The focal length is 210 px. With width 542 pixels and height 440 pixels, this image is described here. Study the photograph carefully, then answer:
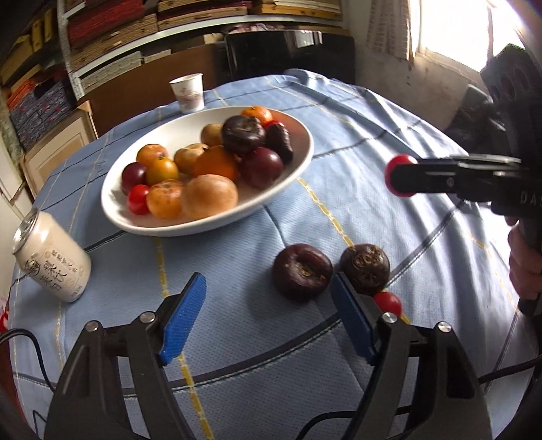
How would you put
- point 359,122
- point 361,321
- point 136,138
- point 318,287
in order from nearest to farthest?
point 361,321 < point 318,287 < point 359,122 < point 136,138

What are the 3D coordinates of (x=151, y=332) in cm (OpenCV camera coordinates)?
(-4.4, 4.1, 6.1)

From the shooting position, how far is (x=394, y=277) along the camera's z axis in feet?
0.473

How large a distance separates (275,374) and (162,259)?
13.2 cm

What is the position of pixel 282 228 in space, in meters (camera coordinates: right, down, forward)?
(0.012, 0.005, 0.180)

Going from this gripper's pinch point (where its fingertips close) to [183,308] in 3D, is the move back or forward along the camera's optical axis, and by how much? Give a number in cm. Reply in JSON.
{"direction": "back", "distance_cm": 5.0}

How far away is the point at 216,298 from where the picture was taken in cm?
14.5

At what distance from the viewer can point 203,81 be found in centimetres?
97.7

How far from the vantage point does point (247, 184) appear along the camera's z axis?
0.639 feet

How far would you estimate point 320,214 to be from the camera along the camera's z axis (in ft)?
0.624

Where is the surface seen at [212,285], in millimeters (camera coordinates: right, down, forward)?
(-43, 48, 152)

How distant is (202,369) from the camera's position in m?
0.111

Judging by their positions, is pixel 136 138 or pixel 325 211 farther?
pixel 136 138

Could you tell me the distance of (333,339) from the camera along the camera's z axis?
4.73 inches

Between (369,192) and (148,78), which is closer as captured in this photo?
(369,192)

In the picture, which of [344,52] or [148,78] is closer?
[148,78]

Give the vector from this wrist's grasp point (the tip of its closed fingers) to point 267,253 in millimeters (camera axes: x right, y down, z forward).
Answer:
(-1, -11, 37)

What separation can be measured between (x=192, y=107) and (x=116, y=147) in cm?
19.3

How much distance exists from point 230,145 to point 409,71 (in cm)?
155.6

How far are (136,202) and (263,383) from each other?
187mm

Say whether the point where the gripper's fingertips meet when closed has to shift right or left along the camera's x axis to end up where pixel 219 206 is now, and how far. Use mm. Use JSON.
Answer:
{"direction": "left", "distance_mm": 36}

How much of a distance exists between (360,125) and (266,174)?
0.768ft

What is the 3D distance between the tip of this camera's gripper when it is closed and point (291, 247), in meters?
0.029

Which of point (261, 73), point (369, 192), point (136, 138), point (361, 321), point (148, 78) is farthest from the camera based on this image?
point (261, 73)

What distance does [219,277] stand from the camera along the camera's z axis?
156mm

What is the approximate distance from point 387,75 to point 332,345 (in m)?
1.699

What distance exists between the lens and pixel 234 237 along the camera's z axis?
0.585ft
